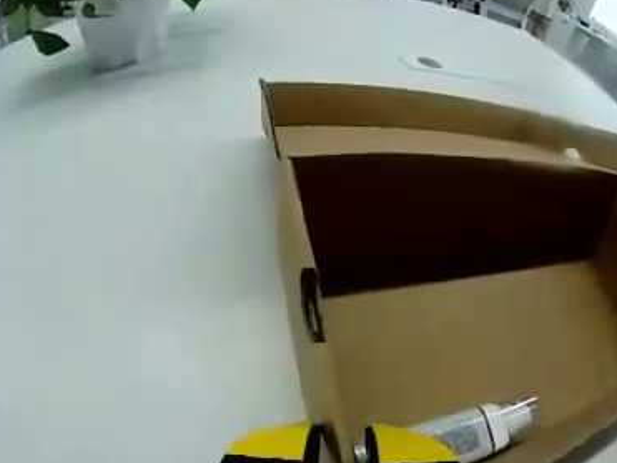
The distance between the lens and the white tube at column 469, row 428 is 14 cm.
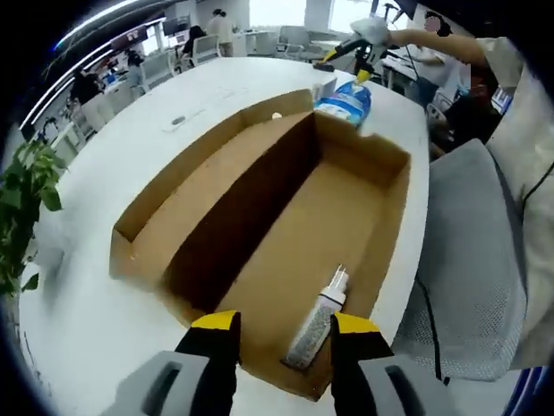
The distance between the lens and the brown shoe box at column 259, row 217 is 23 cm.
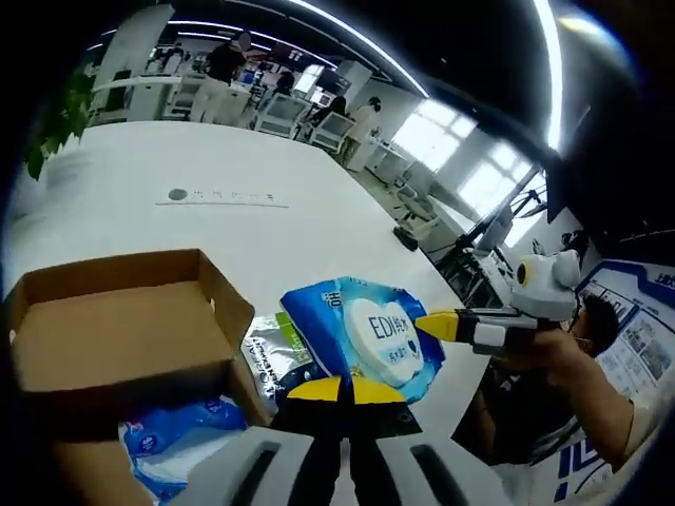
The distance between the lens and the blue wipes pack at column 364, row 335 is 14 cm.
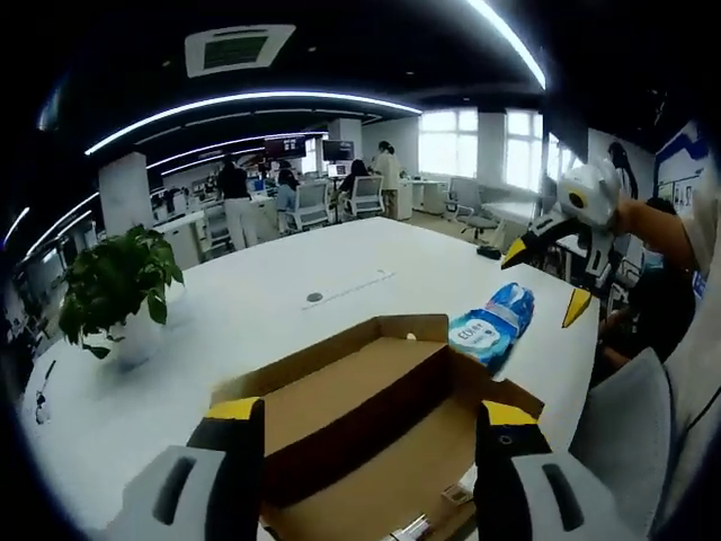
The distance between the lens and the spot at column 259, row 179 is 448 cm.
